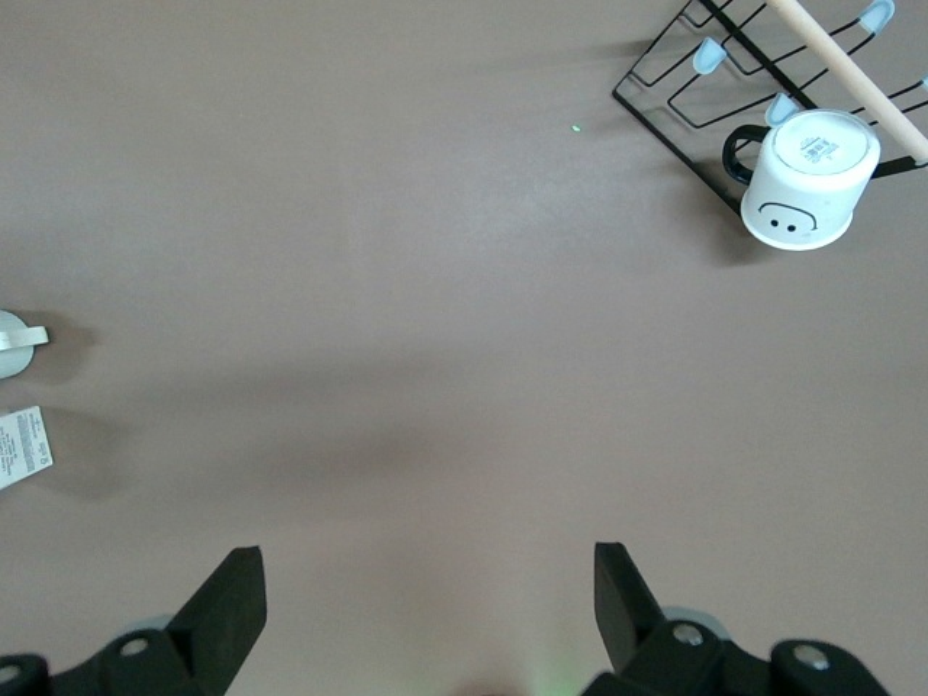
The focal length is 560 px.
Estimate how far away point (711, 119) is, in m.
0.587
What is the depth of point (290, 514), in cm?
65.7
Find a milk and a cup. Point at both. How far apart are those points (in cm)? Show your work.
Milk: at (22, 442), depth ~ 62.1 cm
Cup: at (16, 341), depth ~ 56.6 cm
Offset in the image plane ~ 11.9 cm
Depth offset = 62.1 - 56.6 = 5.5 cm
Straight-line distance = sqrt(offset in the image plane**2 + depth offset**2) = sqrt(11.9**2 + 5.5**2) = 13.1 cm
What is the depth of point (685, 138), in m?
0.591
